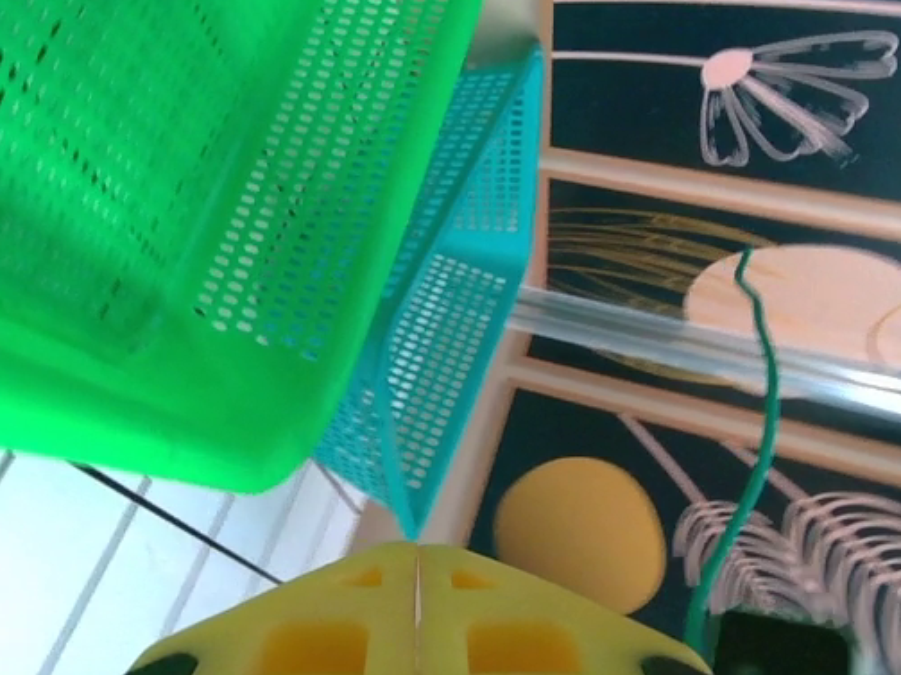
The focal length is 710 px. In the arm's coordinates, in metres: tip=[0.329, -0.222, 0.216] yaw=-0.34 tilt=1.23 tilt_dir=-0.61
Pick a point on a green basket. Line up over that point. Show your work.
Green basket: pixel (142, 111)
Spot straight below the gripper: left of the picture
Gap right in the picture ≈ 0.188 m
Gap up in the picture ≈ -0.047 m
Picture right, in the arm's axes = (cos(yaw), sin(yaw)) = (cos(-0.34), sin(-0.34)) = (0.943, -0.333)
Picture up, in the arm's axes = (-sin(yaw), cos(yaw)) = (0.333, 0.943)
Move = gap right × picture right + gap up × picture up = 0.188 × (0.943, -0.333) + (-0.047) × (0.333, 0.943) = (0.162, -0.107) m
New position = tip + move = (0.329, -0.222) + (0.162, -0.107) = (0.491, -0.329) m
Length of the move = √(0.162² + (-0.107)²) = 0.194 m
Lined up before moving (within 0.02 m)? 0.194 ≥ 0.02, so no
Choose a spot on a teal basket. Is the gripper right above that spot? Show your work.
Teal basket: pixel (393, 437)
Spot straight below the gripper: left of the picture
Gap right in the picture ≈ 0.215 m
Gap up in the picture ≈ -0.254 m
Picture right, in the arm's axes = (cos(yaw), sin(yaw)) = (cos(-0.34), sin(-0.34)) = (0.943, -0.333)
Picture up, in the arm's axes = (-sin(yaw), cos(yaw)) = (0.333, 0.943)
Move = gap right × picture right + gap up × picture up = 0.215 × (0.943, -0.333) + (-0.254) × (0.333, 0.943) = (0.118, -0.311) m
New position = tip + move = (0.329, -0.222) + (0.118, -0.311) = (0.447, -0.533) m
Length of the move = √(0.118² + (-0.311)²) = 0.333 m
Lined up (within 0.02 m)? 0.333 ≥ 0.02, so no
